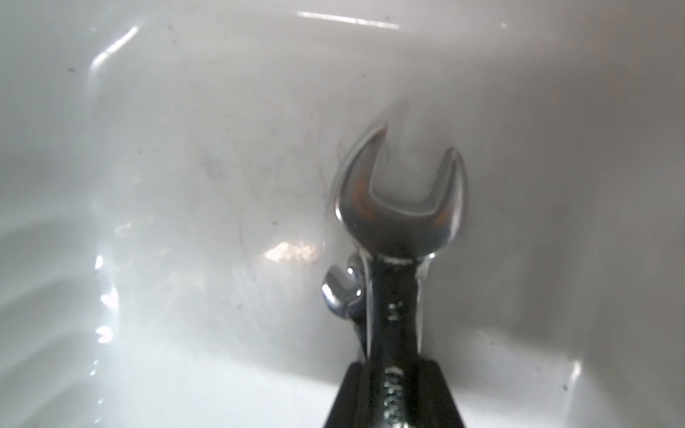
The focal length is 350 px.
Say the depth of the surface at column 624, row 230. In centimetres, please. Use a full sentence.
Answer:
From the viewpoint of this photo, the surface at column 624, row 230 is 7.4 cm away.
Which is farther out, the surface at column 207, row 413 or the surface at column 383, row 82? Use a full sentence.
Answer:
Of the pair the surface at column 207, row 413 and the surface at column 383, row 82, the one farther out is the surface at column 207, row 413.
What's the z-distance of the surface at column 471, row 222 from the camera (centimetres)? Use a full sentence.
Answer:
Measured from the camera, the surface at column 471, row 222 is 8.0 cm away.
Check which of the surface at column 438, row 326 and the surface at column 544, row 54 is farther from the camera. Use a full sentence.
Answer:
Between the surface at column 438, row 326 and the surface at column 544, row 54, the more distant from the lens is the surface at column 438, row 326.
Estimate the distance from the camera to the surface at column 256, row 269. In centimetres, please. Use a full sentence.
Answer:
The camera sees the surface at column 256, row 269 at a depth of 9.1 cm.
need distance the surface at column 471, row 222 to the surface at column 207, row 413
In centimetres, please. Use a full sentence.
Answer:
The surface at column 207, row 413 lies at a distance from the surface at column 471, row 222 of about 9.0 cm.
